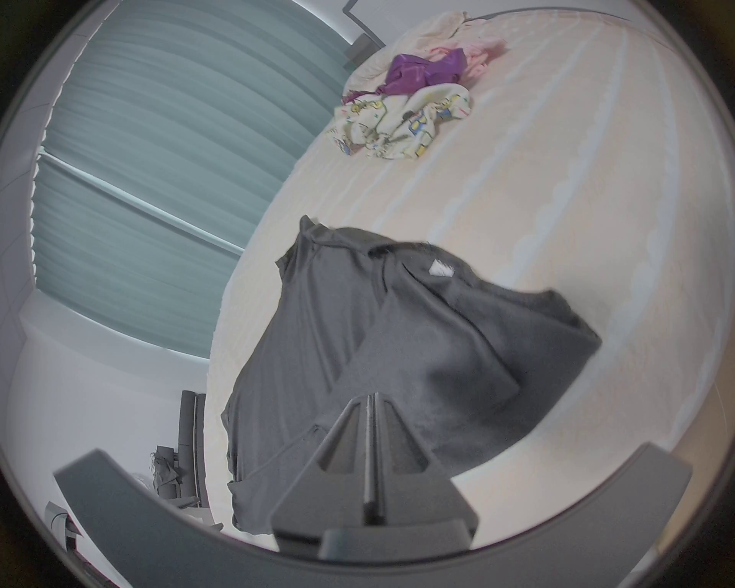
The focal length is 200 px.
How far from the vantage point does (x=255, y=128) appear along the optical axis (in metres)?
1.02

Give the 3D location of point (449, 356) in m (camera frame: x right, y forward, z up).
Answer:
(0.053, 0.119, -0.040)

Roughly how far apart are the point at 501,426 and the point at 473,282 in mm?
93

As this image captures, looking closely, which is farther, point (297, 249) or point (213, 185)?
point (213, 185)

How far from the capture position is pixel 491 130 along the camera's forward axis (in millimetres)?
156

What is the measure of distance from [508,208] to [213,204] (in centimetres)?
179.2

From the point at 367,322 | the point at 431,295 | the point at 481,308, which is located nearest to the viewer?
the point at 481,308

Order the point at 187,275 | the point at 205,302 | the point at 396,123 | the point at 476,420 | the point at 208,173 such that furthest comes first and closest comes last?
the point at 205,302 > the point at 187,275 > the point at 208,173 > the point at 396,123 > the point at 476,420

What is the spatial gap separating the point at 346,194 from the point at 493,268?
0.29m

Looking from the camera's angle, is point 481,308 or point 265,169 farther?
point 265,169

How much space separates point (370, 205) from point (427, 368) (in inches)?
8.72

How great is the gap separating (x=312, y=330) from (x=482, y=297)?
0.651ft

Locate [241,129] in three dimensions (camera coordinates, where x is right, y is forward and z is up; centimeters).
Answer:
(-87.1, 98.0, 114.7)

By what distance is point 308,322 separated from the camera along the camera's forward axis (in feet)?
0.85

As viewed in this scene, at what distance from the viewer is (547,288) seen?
0.10 meters

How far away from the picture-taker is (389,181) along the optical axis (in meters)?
0.25

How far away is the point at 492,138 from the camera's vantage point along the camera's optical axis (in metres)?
0.15

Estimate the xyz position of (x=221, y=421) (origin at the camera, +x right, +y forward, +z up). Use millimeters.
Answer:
(-456, 466, -397)

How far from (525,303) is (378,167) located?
0.959ft

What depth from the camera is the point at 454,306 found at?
13.1cm

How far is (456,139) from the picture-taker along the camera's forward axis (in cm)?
18.7

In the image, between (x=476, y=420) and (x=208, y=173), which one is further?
(x=208, y=173)

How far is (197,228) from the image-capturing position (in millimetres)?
1243
